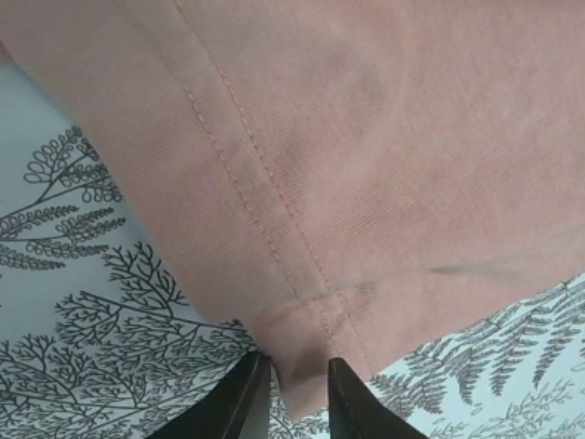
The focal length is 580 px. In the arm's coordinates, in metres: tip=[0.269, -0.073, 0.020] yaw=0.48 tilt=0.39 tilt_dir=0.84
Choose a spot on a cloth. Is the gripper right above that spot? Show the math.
Cloth: at (348, 132)
Spot straight below the gripper: (291, 361)
Offset right in the image ≈ 0.013 m
Offset up in the image ≈ 0.061 m
Image right, in the arm's axes = (cos(yaw), sin(yaw)) = (cos(0.48), sin(0.48)) = (0.887, 0.462)
Image up, in the arm's axes = (-sin(yaw), cos(yaw)) = (-0.462, 0.887)
Move = offset right × image right + offset up × image up = 0.013 × (0.887, 0.462) + 0.061 × (-0.462, 0.887) = (-0.017, 0.060) m
Goal = tip + move = (0.269, -0.073) + (-0.017, 0.060) = (0.252, -0.013) m
Distance to move = √((-0.017)² + 0.060²) = 0.062 m
Lined up (within 0.02 m)? 0.062 ≥ 0.02, so no
